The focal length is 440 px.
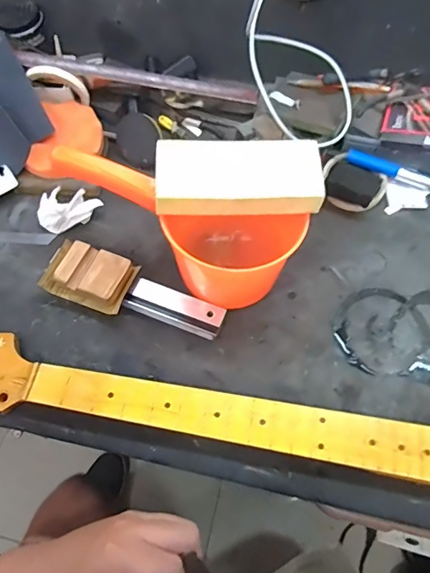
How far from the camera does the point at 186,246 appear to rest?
54.9 centimetres

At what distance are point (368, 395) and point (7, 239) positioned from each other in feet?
1.657

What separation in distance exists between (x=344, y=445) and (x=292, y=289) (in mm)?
194

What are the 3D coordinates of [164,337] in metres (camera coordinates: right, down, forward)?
(-0.061, 0.062, 0.531)

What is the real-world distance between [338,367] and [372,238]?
0.636ft

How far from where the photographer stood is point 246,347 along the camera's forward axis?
0.531 m

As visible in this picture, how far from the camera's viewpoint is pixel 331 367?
0.518m

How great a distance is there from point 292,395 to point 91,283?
0.268 m

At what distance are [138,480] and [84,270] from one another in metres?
0.837

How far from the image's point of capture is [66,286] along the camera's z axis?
530 millimetres

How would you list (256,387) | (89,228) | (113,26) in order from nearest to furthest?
(256,387), (89,228), (113,26)

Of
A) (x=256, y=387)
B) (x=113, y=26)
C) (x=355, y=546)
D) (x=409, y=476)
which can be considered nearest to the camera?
(x=409, y=476)

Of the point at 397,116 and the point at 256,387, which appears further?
the point at 397,116

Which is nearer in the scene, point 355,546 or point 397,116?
point 397,116

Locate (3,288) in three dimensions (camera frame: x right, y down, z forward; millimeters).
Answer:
(-269, 2, 560)

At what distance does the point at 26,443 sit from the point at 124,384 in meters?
0.883

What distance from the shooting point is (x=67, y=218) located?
1.925 ft

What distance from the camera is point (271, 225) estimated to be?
54.3 centimetres

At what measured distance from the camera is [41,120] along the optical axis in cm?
62.0

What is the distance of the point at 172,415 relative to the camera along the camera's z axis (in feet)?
1.536

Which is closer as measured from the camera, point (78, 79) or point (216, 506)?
point (78, 79)

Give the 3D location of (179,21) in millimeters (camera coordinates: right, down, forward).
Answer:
(-53, -393, 652)

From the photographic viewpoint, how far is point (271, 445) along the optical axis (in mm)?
454
